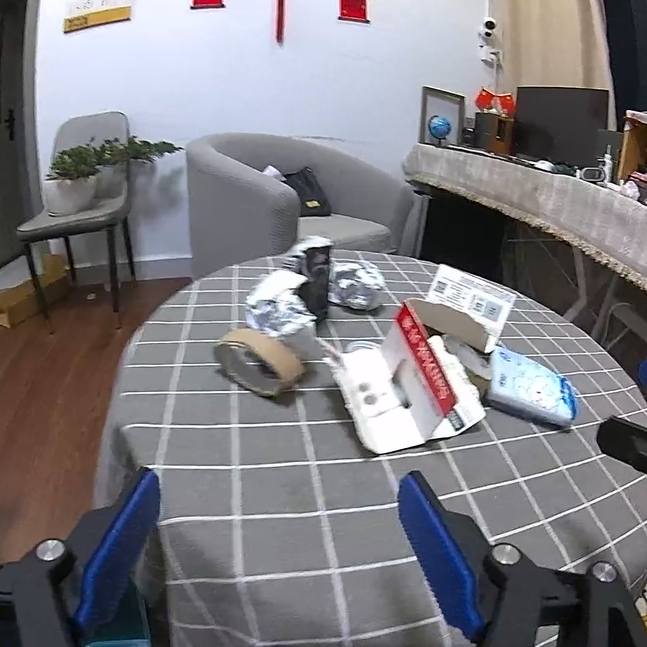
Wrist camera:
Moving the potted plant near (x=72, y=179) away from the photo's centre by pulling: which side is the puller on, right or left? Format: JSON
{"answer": "left"}

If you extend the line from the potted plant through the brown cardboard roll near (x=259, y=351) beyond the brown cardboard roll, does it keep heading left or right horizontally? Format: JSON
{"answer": "right"}

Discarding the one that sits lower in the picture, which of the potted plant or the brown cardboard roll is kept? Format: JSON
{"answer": "the potted plant"}

